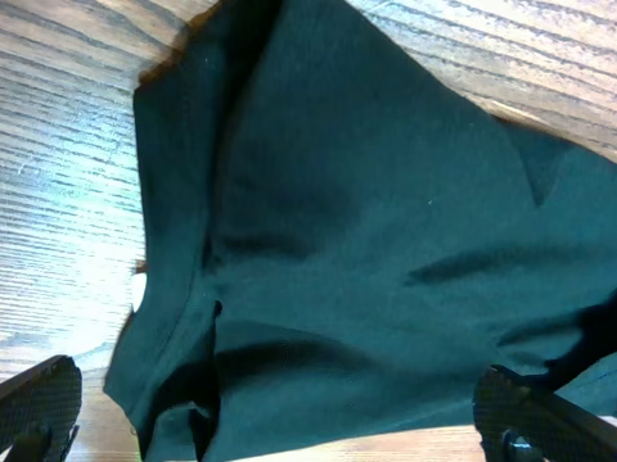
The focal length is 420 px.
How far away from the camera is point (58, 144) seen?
0.129 m

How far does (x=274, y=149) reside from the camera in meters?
0.140

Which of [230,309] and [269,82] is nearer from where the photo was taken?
[269,82]

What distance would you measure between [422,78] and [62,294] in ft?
0.536

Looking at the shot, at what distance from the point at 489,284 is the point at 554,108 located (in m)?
0.079

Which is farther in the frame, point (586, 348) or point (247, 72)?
point (586, 348)

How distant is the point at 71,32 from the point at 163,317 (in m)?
0.123

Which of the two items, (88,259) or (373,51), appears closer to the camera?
(373,51)

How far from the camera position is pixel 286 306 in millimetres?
190

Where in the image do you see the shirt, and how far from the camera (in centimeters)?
[382,218], 15.9 centimeters

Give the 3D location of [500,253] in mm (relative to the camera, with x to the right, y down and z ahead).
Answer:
(85, 10, 191)

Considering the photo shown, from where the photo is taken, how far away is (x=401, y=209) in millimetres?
158

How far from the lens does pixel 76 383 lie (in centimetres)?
9.2

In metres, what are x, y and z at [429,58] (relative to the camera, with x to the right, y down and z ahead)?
(0.039, -0.056, 0.137)

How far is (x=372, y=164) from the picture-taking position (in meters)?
0.146

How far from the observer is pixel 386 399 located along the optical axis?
22.7 centimetres

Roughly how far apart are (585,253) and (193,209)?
17.8cm

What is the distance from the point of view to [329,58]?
12.4cm
